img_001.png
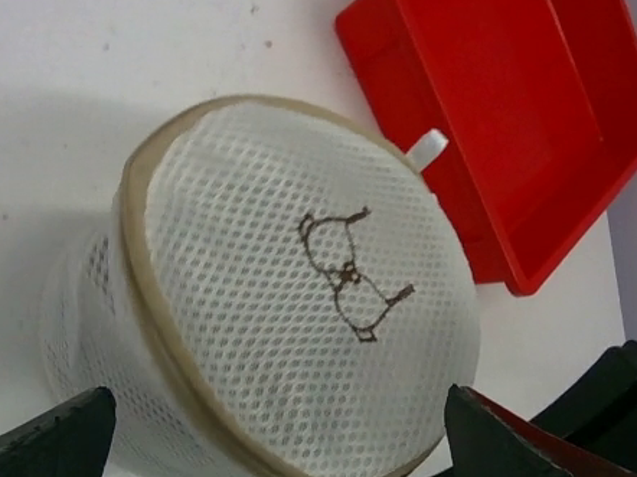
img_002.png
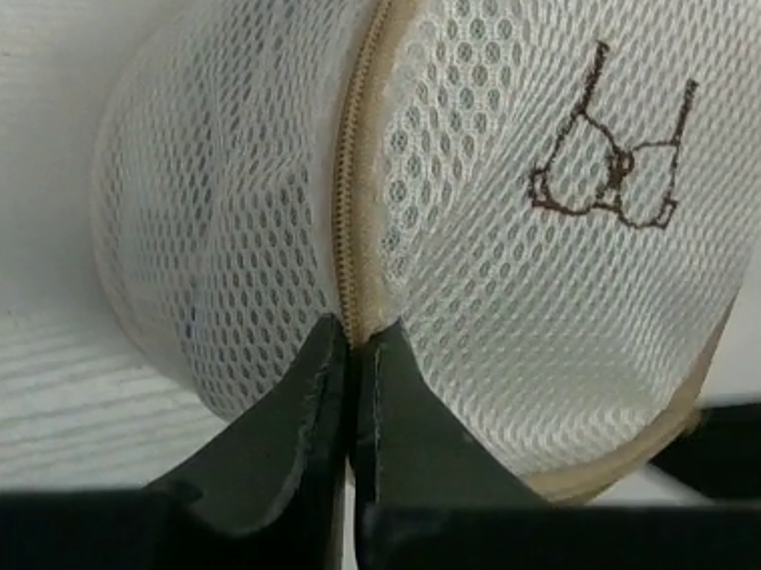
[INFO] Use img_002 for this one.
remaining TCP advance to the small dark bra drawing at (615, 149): 4.2 centimeters
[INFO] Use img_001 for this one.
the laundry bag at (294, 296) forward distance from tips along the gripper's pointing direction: 5.5 centimeters
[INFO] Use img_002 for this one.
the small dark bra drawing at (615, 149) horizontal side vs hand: Right
